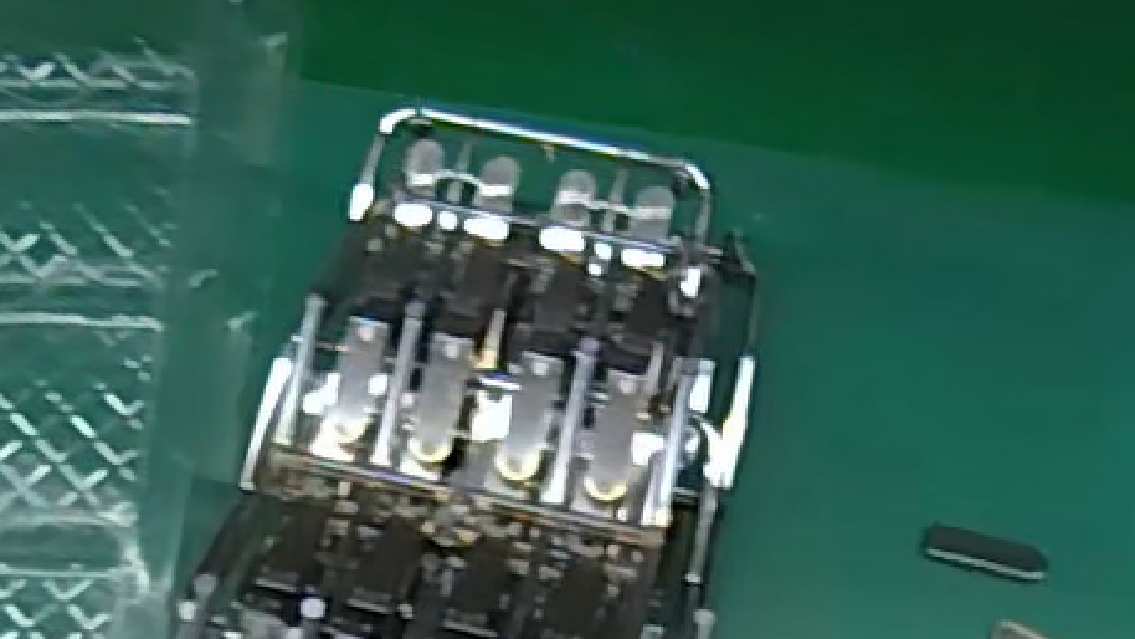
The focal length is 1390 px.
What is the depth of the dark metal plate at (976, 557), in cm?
33.6
